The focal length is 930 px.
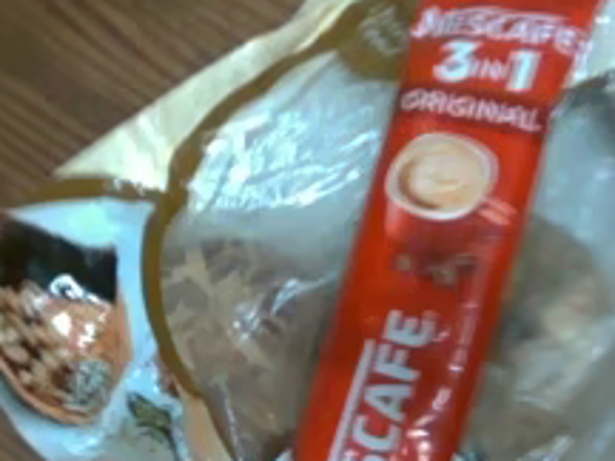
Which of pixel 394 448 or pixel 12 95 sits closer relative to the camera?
pixel 394 448

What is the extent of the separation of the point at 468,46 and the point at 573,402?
0.070m

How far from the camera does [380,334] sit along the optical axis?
6.66 inches

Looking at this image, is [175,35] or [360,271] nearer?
[360,271]

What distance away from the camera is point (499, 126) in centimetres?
17.6

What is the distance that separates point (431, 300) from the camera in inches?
6.64

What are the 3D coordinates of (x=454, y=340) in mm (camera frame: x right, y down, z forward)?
(26, 20, 166)

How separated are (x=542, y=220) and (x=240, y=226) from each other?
5.9 cm

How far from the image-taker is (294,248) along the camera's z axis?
0.620 ft

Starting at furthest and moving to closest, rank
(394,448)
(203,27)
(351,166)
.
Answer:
1. (203,27)
2. (351,166)
3. (394,448)

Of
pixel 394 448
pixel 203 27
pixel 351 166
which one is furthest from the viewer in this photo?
pixel 203 27

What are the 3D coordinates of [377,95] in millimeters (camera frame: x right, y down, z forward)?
(14, -28, 200)

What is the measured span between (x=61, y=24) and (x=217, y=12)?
1.59 inches

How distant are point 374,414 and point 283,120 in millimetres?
67

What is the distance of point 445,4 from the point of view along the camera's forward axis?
0.624 feet

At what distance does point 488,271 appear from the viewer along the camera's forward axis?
169mm

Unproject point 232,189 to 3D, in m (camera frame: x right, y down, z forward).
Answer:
(-0.016, -0.008, 0.195)

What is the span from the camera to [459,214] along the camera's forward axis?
17.1cm

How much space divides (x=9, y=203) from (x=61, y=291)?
2.00 inches

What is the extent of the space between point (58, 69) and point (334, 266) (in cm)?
9.3

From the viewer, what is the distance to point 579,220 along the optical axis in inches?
7.18

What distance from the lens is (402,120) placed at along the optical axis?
18.2 cm

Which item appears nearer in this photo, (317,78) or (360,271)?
(360,271)
